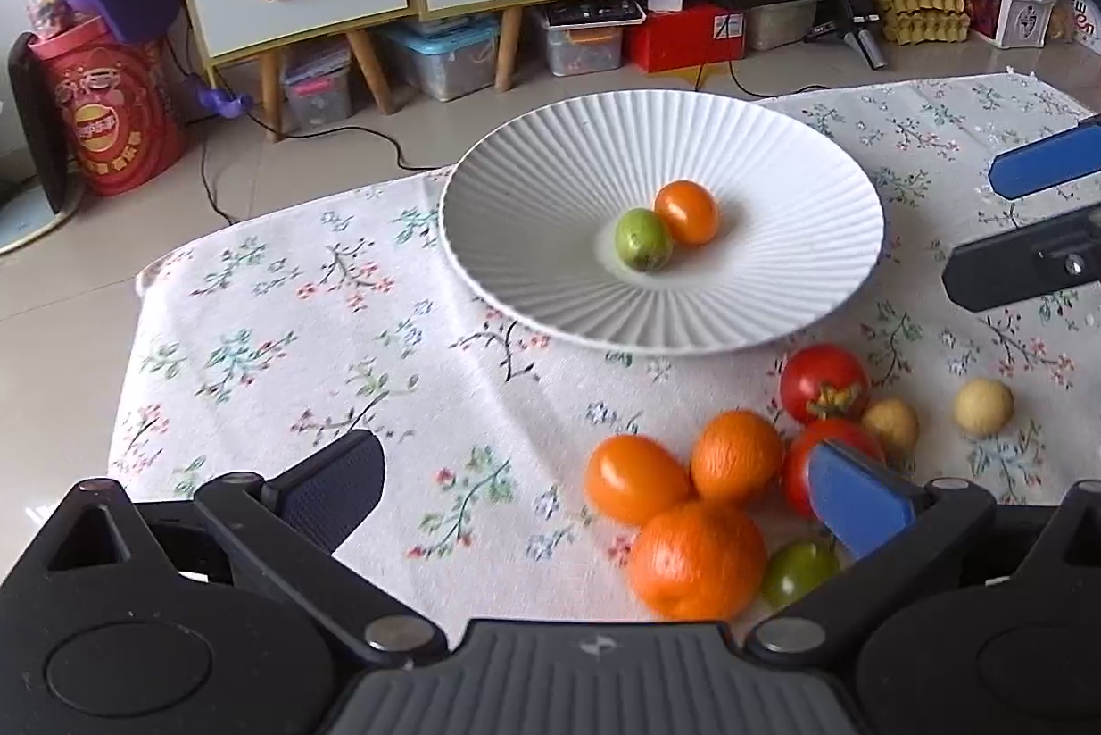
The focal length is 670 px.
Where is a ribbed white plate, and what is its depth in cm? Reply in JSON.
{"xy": [528, 175], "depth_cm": 34.4}
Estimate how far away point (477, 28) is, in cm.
115.2
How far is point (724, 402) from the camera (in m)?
0.267
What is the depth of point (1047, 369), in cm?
26.9
